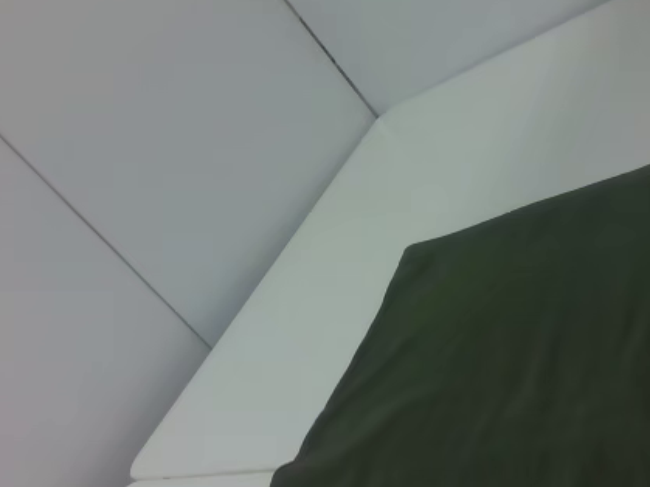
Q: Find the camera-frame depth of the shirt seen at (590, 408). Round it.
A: Approximately 51 cm
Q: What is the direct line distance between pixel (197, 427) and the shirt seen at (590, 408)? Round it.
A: Approximately 43 cm
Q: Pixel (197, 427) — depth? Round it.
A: Approximately 85 cm
